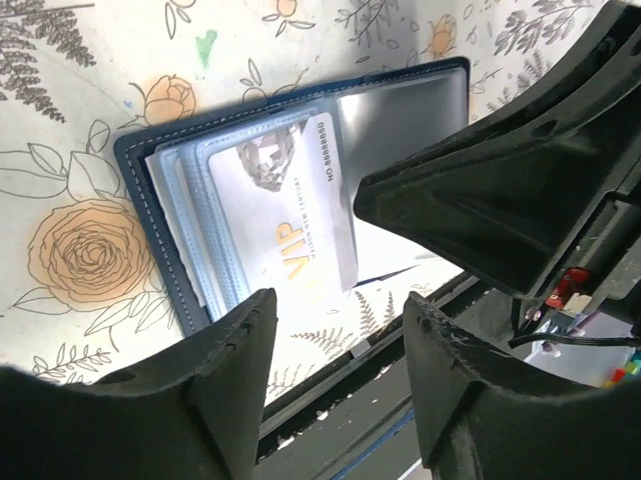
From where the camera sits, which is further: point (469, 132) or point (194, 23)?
point (469, 132)

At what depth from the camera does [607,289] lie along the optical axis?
0.145 meters

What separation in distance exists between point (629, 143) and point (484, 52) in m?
0.133

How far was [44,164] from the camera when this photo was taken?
134 millimetres

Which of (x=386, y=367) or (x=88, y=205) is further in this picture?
(x=386, y=367)

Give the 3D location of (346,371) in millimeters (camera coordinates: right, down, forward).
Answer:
(16, 80, 259)

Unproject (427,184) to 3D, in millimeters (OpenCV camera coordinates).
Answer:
(41, -21, 165)

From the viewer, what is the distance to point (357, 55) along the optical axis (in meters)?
0.186

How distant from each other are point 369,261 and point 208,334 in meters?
0.123

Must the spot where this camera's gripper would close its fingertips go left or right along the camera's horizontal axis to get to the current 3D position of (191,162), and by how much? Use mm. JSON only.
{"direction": "left", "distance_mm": 49}

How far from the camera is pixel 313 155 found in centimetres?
17.2

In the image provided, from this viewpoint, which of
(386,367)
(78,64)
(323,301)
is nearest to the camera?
(78,64)

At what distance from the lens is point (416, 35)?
0.662 feet

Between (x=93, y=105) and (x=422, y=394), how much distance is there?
0.422ft

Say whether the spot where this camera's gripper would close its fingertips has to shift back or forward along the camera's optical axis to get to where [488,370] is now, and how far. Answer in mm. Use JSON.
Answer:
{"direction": "back", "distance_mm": 72}

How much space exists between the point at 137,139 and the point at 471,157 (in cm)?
11.5

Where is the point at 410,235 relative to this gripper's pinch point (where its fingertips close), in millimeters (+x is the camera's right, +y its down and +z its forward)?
(32, -22, 31)

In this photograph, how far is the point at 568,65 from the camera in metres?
0.149

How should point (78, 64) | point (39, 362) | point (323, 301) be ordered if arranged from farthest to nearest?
point (323, 301), point (39, 362), point (78, 64)

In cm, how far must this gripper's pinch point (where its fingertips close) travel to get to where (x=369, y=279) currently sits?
9.2

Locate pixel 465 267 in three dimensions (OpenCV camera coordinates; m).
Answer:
(0.059, 0.011, 0.172)

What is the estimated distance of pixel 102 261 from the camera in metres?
0.154

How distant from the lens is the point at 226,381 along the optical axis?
8.5 centimetres

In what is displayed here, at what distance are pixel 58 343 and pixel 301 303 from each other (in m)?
0.093

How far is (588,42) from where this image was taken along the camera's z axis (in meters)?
0.148

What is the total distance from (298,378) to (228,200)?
119mm
